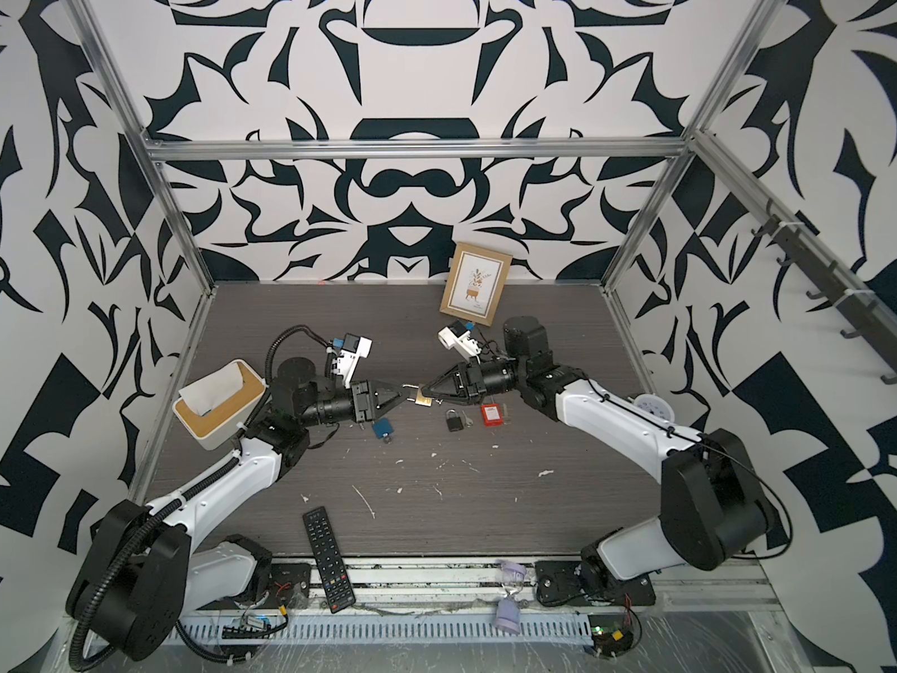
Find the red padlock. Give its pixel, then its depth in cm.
(491, 414), 96.1 cm
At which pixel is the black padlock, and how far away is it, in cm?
(454, 422), 96.3 cm
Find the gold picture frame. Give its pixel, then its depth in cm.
(476, 281), 111.8 cm
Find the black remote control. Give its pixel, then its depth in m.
(337, 587), 0.742 m
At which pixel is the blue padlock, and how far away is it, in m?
(383, 428), 0.952 m
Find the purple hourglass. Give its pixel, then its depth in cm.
(507, 620), 69.9 cm
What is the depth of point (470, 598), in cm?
74.4
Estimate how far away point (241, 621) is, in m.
0.70
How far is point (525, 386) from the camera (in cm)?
67.0
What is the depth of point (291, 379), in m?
0.62
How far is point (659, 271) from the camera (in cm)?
106.8
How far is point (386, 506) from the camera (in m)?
0.85
